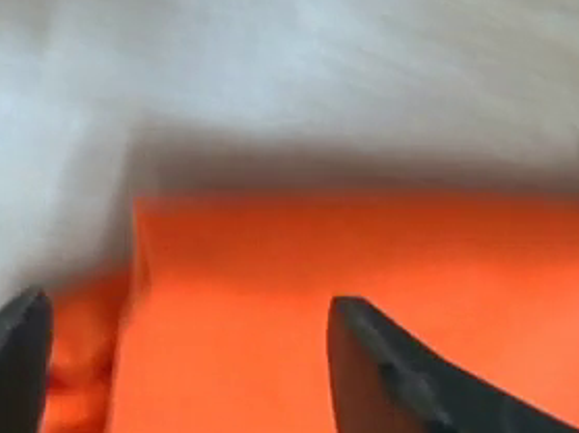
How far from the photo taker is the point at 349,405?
125mm

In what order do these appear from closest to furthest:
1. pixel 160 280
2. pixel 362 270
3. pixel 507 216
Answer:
pixel 160 280 < pixel 362 270 < pixel 507 216

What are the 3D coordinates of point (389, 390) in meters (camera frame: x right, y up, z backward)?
(0.012, -0.021, -0.099)

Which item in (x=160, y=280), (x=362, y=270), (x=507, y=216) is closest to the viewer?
(x=160, y=280)

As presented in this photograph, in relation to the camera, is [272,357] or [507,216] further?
[507,216]

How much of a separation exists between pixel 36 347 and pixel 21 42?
3.32 inches

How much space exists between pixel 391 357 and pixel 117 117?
115 mm

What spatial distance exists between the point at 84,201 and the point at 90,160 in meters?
0.013

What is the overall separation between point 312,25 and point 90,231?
3.15 inches

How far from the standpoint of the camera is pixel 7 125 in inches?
7.58

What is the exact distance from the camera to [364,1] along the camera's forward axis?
0.199 meters

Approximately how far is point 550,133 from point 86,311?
0.140m

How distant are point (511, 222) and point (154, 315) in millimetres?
104

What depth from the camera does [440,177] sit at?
238mm

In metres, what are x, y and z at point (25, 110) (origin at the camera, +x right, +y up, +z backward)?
(-0.064, 0.026, -0.192)

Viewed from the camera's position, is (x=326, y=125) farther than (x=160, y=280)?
Yes

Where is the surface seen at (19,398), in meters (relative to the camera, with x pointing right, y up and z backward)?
(-0.039, -0.026, -0.115)

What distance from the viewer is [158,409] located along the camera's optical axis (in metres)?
0.210

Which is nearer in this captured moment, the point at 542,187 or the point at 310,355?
the point at 310,355

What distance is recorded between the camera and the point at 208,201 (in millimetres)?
205

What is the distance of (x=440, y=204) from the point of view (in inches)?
9.04

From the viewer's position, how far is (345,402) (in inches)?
5.07

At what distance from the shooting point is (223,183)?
22.0 centimetres
